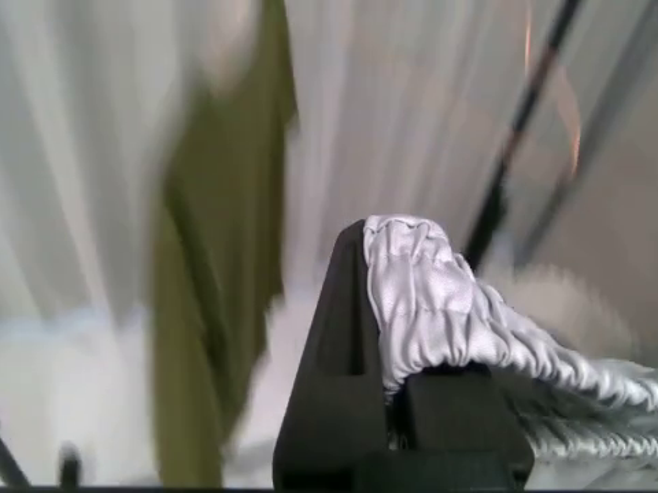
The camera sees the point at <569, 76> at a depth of 1.46 m.
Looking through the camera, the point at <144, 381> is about 1.18 m away.
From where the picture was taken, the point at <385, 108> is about 1.26 m away.
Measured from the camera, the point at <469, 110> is 1.34 m away.
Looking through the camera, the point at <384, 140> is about 1.32 m away.
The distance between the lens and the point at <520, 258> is 1.89 m.
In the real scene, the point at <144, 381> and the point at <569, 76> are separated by 1.61 m, point to point.
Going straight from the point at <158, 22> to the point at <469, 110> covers 0.89 m.
